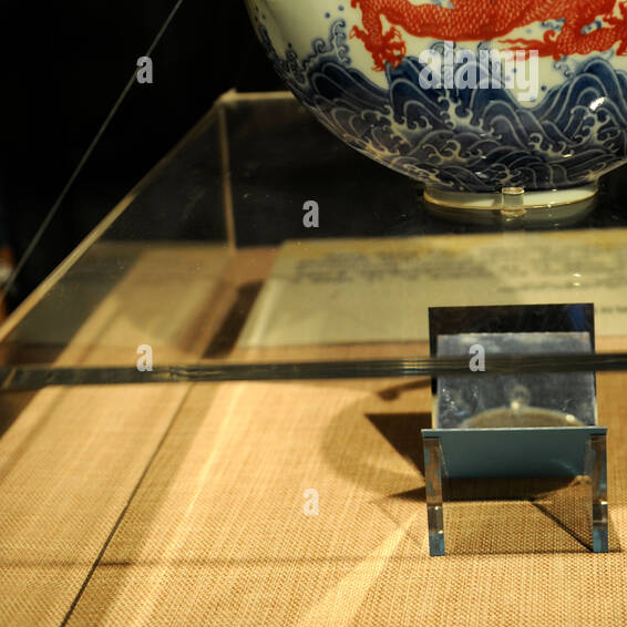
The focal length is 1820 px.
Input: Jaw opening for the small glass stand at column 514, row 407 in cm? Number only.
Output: 8.1
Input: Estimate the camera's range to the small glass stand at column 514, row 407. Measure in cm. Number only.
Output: 87.9
